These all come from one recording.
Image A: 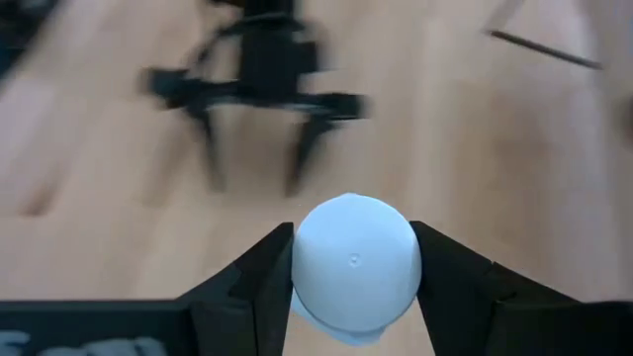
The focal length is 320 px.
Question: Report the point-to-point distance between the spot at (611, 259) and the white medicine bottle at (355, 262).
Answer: 425 mm

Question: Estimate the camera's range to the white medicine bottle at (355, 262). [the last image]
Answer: 89 mm

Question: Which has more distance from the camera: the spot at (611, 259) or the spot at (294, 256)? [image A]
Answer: the spot at (611, 259)

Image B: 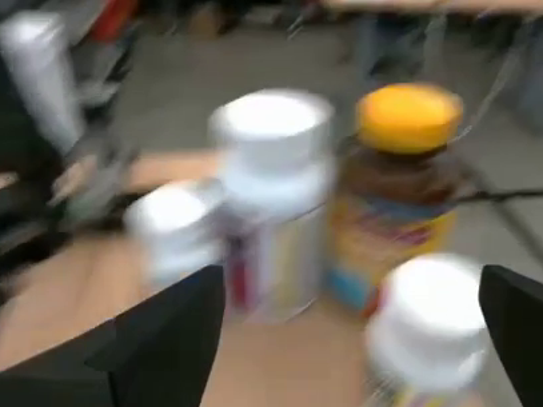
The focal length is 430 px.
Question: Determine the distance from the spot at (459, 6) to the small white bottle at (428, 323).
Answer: 2313 mm

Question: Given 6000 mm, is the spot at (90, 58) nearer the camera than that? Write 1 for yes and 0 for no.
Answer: 1

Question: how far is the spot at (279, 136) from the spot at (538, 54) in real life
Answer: 3082 mm

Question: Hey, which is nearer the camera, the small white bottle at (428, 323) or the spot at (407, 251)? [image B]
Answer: the small white bottle at (428, 323)

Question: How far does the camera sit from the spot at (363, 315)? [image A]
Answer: 87 mm

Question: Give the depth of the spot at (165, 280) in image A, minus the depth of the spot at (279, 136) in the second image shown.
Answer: 66 mm

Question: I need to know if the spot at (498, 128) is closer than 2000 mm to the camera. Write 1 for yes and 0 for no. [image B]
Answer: 0

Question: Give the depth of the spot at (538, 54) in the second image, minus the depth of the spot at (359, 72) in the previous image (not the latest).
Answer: 2222 mm

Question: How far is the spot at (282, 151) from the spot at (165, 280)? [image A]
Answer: 160 mm

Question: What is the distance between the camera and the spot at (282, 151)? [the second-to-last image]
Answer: 331 mm

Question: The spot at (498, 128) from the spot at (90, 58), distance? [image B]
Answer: 2573 mm

